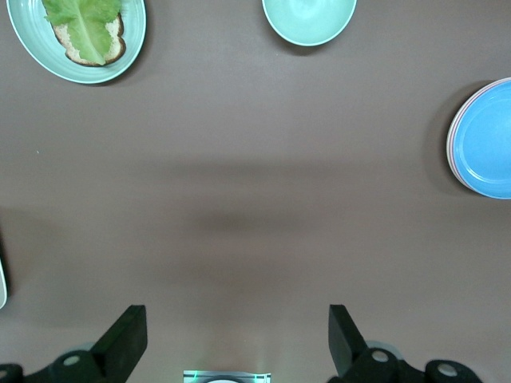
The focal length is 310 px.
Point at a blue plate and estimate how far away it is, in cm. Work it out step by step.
Location: (483, 140)
Edge pixels: (478, 91), (478, 192)
Size in the image = 192 − 91 = 101 px
True size ≈ 17.5 cm
Depth = focal length × true size / size in the image = 310 × 17.5 / 101 = 53.7 cm
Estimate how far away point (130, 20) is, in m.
0.478
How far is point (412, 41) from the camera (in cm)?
49.6
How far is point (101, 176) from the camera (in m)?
0.551
